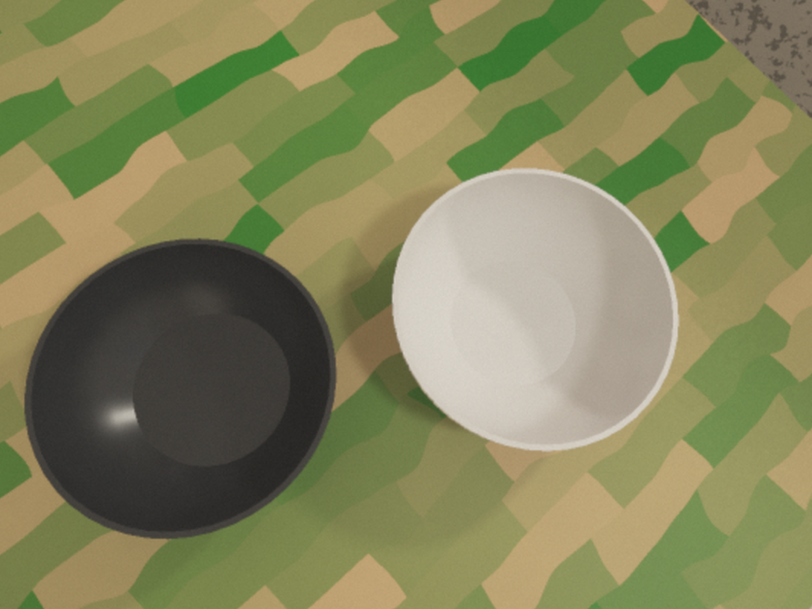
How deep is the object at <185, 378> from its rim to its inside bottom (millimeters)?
43 millimeters.
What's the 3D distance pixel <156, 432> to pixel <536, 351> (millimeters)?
223 millimeters.
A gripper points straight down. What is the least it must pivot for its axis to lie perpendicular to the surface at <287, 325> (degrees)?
46 degrees.
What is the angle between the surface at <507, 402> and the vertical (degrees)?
55 degrees.
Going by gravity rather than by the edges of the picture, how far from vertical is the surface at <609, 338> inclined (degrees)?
50 degrees.
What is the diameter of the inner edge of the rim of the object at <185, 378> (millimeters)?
140 millimeters.
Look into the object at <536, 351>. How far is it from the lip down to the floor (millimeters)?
51 millimeters.
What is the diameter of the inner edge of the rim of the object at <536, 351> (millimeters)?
147 millimeters.
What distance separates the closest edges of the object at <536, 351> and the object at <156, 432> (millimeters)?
32 millimeters.
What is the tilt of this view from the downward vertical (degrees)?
15 degrees.
